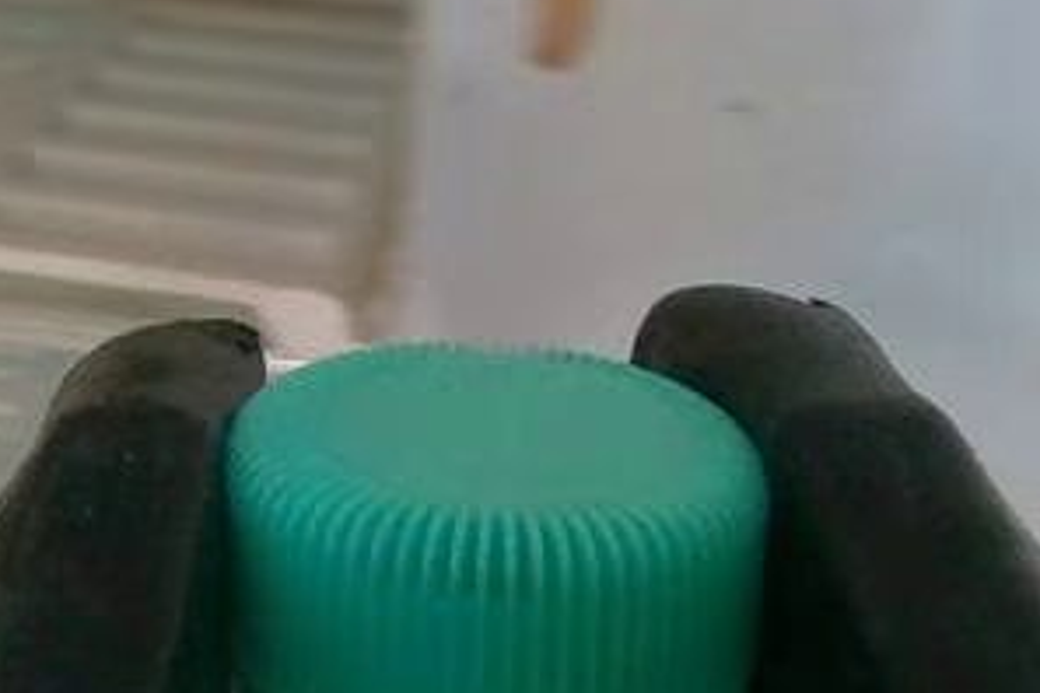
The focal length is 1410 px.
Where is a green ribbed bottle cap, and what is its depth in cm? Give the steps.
Location: (498, 544)
Endpoints: (234, 580), (755, 614)
Apparent span = sqrt((755 - 234)^2 + (614 - 580)^2) = 522 px
True span: about 2.7 cm
Distance = focal length * true span / apparent span = 1410 * 2.7 / 522 = 7.3 cm
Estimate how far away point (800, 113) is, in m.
0.174
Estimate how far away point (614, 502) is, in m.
0.070
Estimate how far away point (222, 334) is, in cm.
9.2
